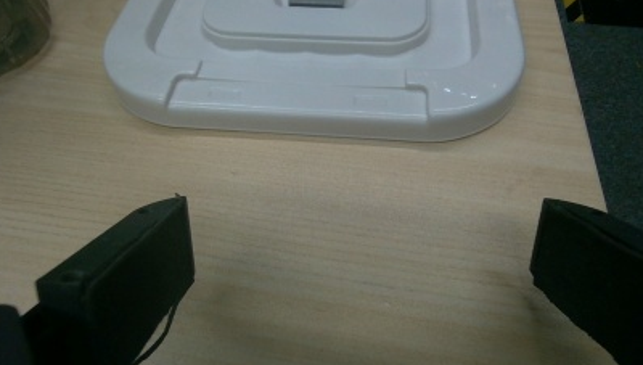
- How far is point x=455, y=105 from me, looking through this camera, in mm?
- 119 mm
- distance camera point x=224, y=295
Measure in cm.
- 10.4 cm
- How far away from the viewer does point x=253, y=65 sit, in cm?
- 14.3 cm
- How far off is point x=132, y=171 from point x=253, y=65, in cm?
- 6.2 cm
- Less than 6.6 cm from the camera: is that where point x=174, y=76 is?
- Nope
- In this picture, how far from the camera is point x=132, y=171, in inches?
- 5.0 in
